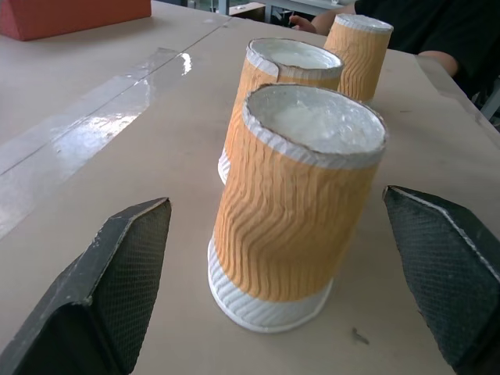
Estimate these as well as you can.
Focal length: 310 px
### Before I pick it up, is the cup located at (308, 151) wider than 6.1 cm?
Nope

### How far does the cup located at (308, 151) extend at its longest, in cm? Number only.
10.2

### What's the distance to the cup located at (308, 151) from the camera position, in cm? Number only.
8.9

